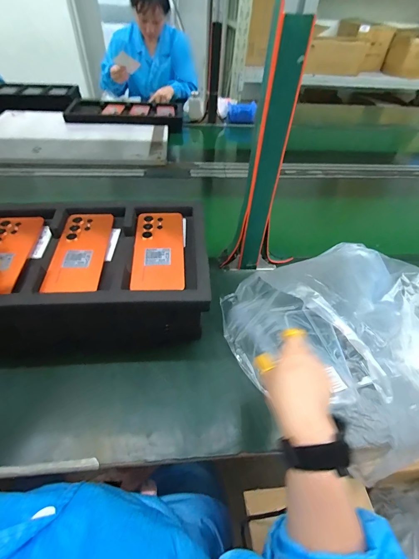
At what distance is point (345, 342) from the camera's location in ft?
1.681

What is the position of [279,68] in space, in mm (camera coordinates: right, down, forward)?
(92, -274, 363)

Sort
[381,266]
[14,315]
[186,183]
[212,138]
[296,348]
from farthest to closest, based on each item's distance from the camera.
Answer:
[212,138], [186,183], [381,266], [14,315], [296,348]

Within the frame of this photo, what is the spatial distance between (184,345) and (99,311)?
173 millimetres

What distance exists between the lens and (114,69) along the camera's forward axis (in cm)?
129.9

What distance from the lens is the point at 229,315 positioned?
0.517m

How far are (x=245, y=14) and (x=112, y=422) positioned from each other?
2.242m

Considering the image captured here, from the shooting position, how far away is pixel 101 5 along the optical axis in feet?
5.645

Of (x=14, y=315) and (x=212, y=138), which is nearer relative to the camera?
(x=14, y=315)

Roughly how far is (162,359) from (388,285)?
44.6 cm

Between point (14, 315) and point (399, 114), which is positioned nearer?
point (14, 315)

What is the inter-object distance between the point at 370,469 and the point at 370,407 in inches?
3.32

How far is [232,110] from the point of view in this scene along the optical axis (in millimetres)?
1317

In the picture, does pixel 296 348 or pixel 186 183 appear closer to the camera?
pixel 296 348

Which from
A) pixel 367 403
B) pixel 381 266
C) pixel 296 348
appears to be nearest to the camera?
pixel 296 348

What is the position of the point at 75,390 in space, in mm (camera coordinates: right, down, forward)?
(-220, 182, 459)

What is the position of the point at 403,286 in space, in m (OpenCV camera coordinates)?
(0.372, 0.013, 0.535)

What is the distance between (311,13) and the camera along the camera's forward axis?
0.328 m

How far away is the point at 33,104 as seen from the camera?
1197 mm

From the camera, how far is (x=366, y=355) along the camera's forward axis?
352 millimetres

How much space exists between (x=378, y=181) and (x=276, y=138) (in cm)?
76.9

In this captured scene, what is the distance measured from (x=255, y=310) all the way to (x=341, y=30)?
2611 mm

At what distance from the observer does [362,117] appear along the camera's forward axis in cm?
206.6
